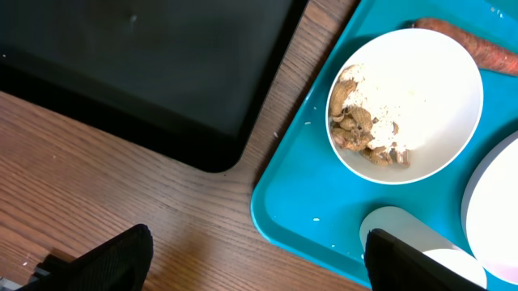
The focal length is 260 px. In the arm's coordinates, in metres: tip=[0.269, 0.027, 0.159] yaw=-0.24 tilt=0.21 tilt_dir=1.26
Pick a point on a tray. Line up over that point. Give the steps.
Tray: pixel (313, 200)
Spot straight below the gripper: (256, 139)
Error right in the picture ≈ 0.060 m
Error up in the picture ≈ -0.064 m
Picture right, in the arm's axes = (cos(yaw), sin(yaw)) = (cos(-0.24), sin(-0.24)) = (0.971, -0.238)
Picture up, in the arm's axes = (-sin(yaw), cos(yaw)) = (0.238, 0.971)
Move = error right * picture right + error up * picture up = 0.060 * (0.971, -0.238) + (-0.064) * (0.238, 0.971) = (0.043, -0.076) m
Target = tip + move = (0.269, 0.027) + (0.043, -0.076) = (0.312, -0.049) m
Length of the move = sqrt(0.043^2 + (-0.076)^2) = 0.087 m
Lined up before the move (within 0.02 m)? 0.087 >= 0.02, so no
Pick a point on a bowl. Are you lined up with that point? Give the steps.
Bowl: pixel (423, 60)
Spot straight below the gripper: (256, 139)
Error right in the picture ≈ 0.132 m
Error up in the picture ≈ 0.074 m
Picture right, in the arm's axes = (cos(yaw), sin(yaw)) = (cos(-0.24), sin(-0.24)) = (0.971, -0.238)
Picture up, in the arm's axes = (-sin(yaw), cos(yaw)) = (0.238, 0.971)
Move = error right * picture right + error up * picture up = 0.132 * (0.971, -0.238) + 0.074 * (0.238, 0.971) = (0.146, 0.040) m
Target = tip + move = (0.269, 0.027) + (0.146, 0.040) = (0.415, 0.067) m
Length of the move = sqrt(0.146^2 + 0.040^2) = 0.151 m
Lined up (within 0.02 m)? 0.151 >= 0.02, so no
